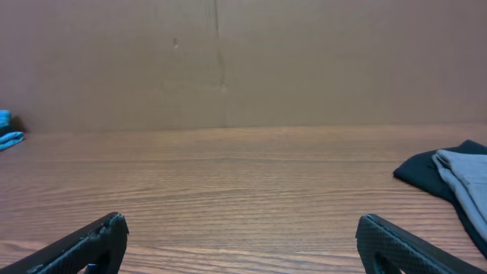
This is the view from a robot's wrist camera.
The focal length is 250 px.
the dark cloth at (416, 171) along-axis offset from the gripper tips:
27.6 cm
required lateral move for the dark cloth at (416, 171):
right
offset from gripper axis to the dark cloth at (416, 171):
right: 28.9 cm, then down: 15.1 cm
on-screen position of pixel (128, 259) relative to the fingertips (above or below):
below
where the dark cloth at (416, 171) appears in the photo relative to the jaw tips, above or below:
above
